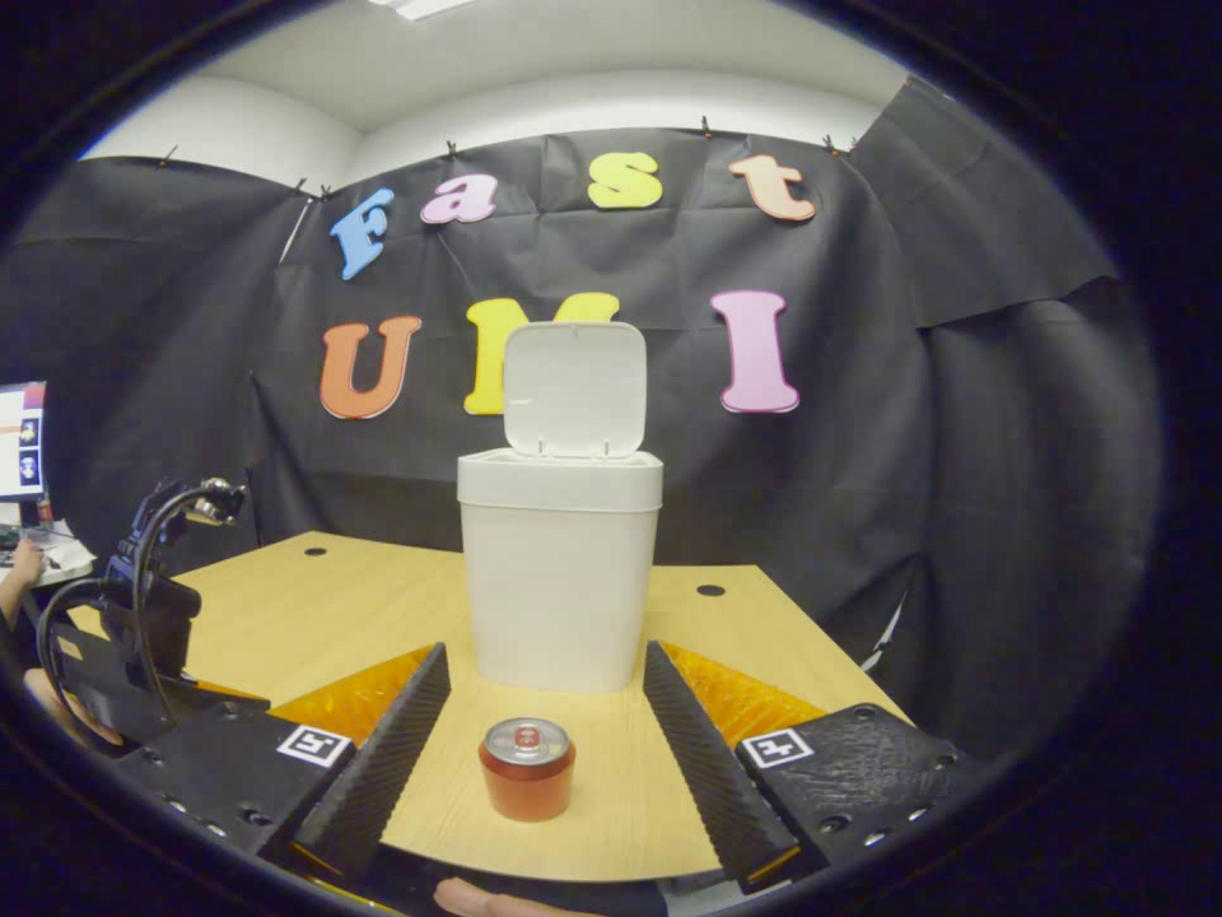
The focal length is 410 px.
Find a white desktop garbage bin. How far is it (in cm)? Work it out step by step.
Location: (563, 492)
Opposite edges: (461, 507), (660, 507)
Span in the image = 660 − 461 = 199 px
Real span ≈ 18.4 cm
Depth = focal length × real span / span in the image = 410 × 18.4 / 199 = 37.9 cm
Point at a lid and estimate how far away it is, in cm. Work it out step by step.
Location: (574, 361)
Opposite edges: (503, 390), (646, 390)
Span in the image = 646 − 503 = 143 px
Real span ≈ 19.0 cm
Depth = focal length × real span / span in the image = 410 × 19.0 / 143 = 54.5 cm
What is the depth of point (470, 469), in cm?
36.9
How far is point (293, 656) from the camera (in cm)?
40.8
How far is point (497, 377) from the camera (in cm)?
88.1
